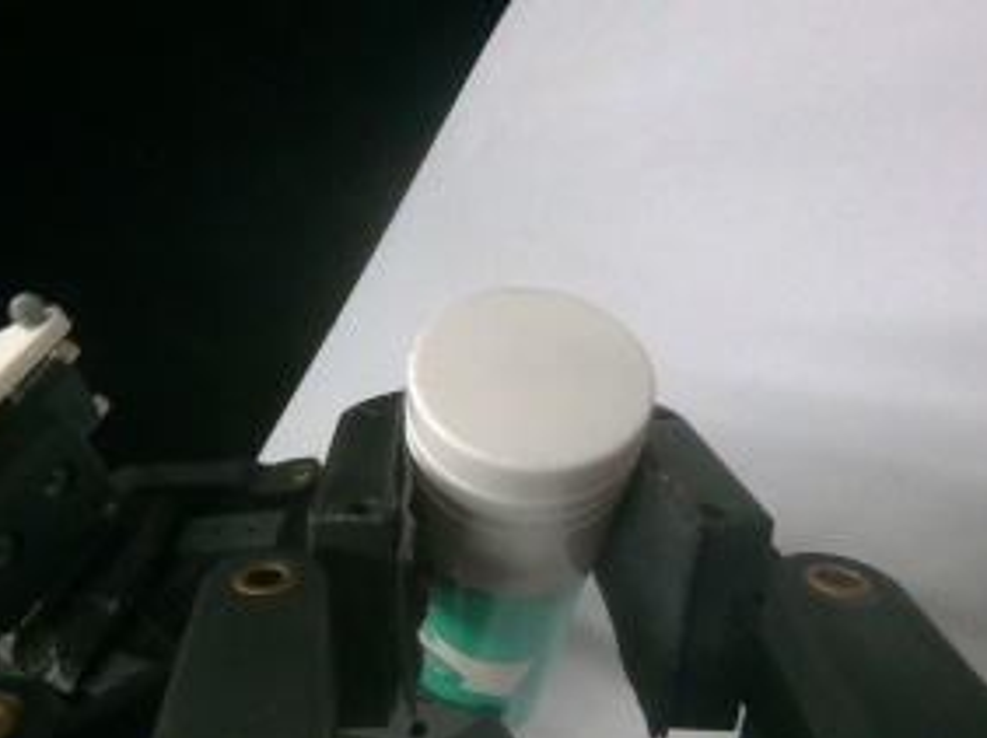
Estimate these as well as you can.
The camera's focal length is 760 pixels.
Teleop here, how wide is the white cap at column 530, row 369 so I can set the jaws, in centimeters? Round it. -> Around 3cm, I'd say.
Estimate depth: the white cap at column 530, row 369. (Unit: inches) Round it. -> That's 4in.
